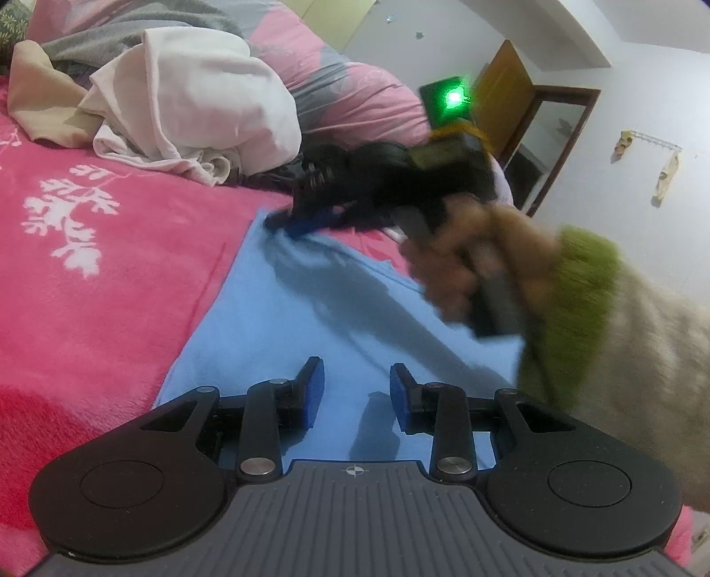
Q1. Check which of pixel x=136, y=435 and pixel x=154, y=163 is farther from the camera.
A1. Pixel x=154, y=163

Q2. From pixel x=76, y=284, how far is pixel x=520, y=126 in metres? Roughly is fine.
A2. 3.24 metres

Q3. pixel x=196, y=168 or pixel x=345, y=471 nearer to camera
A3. Pixel x=345, y=471

